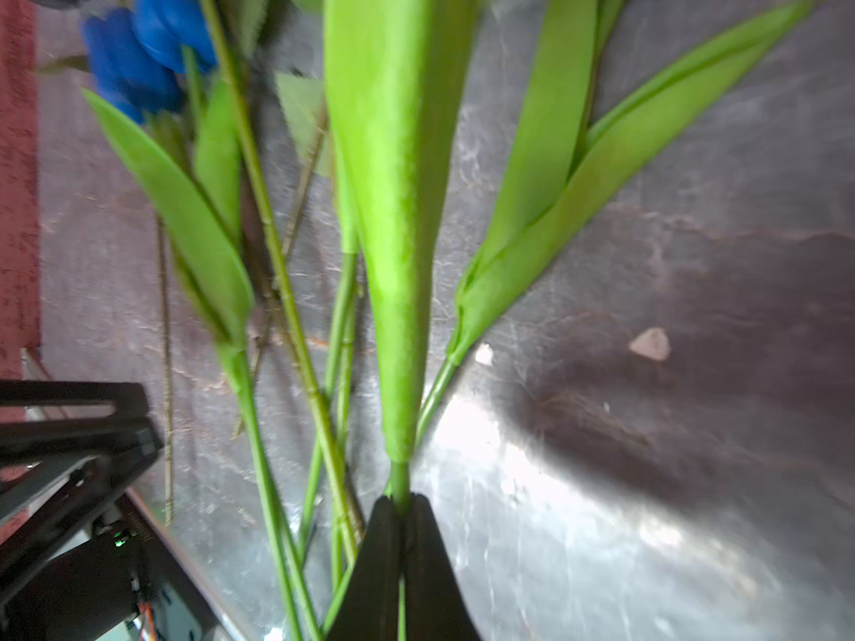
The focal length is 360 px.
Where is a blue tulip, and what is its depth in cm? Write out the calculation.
Position in the image: (167, 21)
Edges: (137, 36), (209, 36)
Size in the image = 209 - 137 = 72 px
Actual size: about 3.0 cm
Depth = focal length * actual size / size in the image = 360 * 3.0 / 72 = 15.0 cm
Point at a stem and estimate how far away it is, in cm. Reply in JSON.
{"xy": [320, 412], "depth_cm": 14.8}
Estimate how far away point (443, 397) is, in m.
0.137
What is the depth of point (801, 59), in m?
0.081
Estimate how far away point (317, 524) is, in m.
0.181
